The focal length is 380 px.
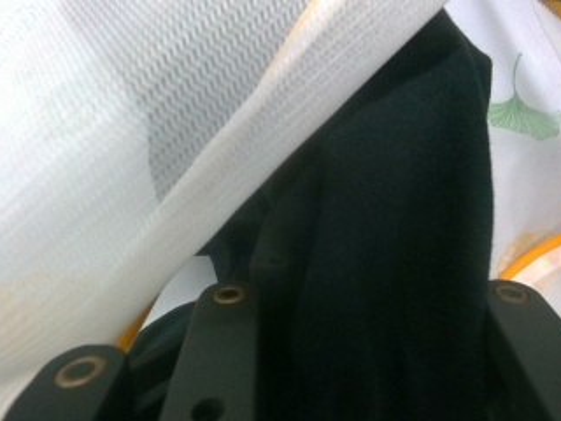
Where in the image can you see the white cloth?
[116, 158]

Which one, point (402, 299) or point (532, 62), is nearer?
point (402, 299)

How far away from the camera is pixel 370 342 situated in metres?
0.07

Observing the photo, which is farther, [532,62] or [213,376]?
[532,62]

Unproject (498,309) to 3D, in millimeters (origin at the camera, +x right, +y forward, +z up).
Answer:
(40, 66, -18)

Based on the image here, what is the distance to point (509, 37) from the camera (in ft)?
0.76

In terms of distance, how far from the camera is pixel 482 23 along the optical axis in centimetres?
22.8

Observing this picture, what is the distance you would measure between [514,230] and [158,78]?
0.674 ft

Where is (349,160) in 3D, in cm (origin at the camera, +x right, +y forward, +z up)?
(1.3, 7.1, 0.9)

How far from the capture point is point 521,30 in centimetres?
23.8

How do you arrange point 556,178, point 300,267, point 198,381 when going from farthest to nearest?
point 556,178 > point 300,267 > point 198,381

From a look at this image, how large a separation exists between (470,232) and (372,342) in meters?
0.03

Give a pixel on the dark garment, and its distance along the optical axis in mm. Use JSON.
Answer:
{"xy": [397, 244], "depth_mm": 69}

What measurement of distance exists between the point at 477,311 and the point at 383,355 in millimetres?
18

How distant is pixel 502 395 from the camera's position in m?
0.06

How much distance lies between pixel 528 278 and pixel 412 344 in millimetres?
170

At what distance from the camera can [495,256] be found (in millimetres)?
193

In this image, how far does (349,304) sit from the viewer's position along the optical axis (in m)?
0.07

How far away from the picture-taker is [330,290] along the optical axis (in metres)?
0.07
